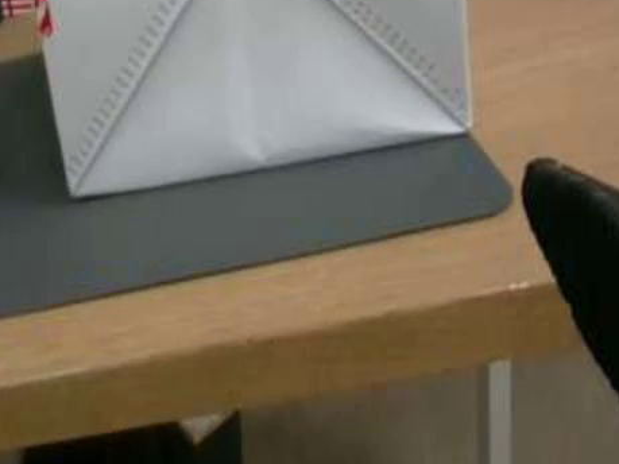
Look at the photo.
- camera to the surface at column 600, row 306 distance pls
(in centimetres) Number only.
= 11.0
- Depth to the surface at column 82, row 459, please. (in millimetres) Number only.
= 1191
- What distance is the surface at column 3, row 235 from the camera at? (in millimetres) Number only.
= 297
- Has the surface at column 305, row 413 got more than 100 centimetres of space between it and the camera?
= yes
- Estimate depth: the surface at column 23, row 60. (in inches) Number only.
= 22.7
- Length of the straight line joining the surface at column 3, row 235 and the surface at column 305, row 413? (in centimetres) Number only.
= 110.0
